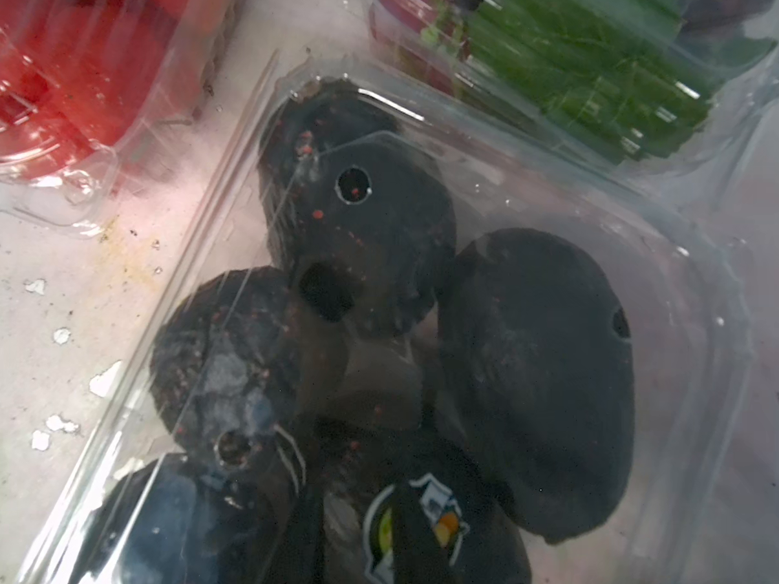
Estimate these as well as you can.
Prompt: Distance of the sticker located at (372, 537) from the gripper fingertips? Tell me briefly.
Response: Straight-line range from the fingertips to the sticker located at (372, 537): 0.8 in.

